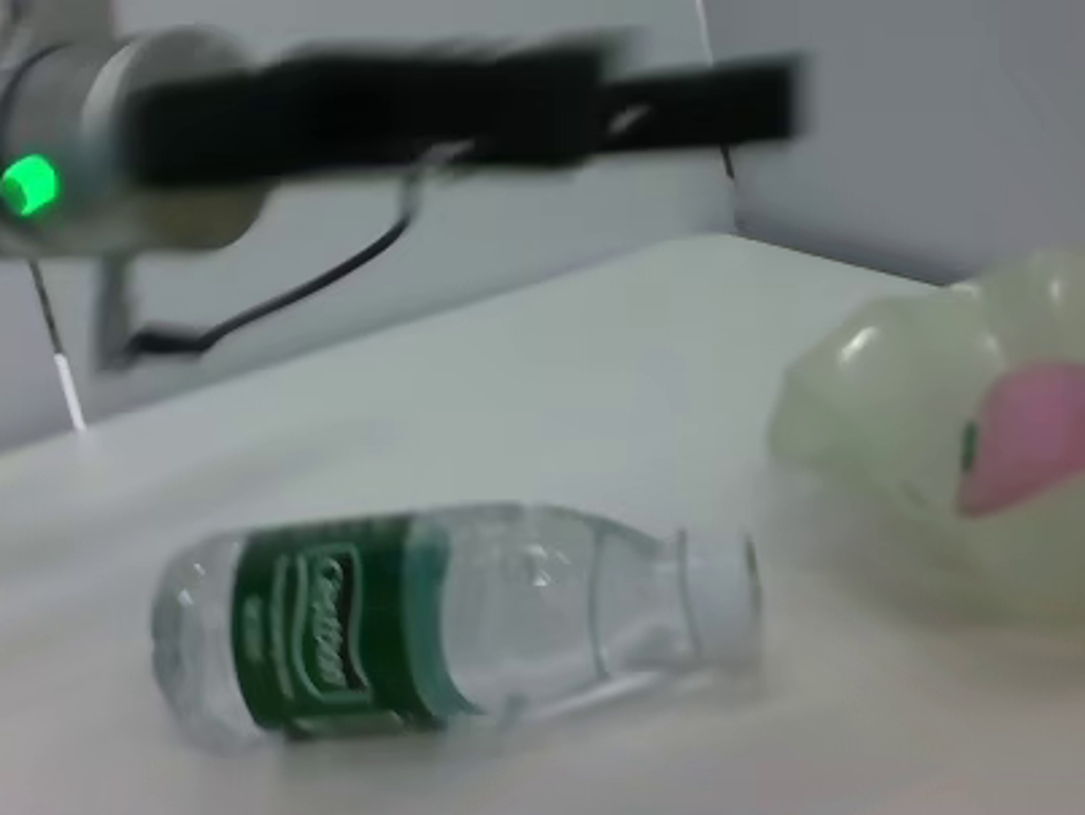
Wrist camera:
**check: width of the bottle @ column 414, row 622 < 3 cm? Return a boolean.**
false

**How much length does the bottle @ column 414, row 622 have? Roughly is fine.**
18 cm

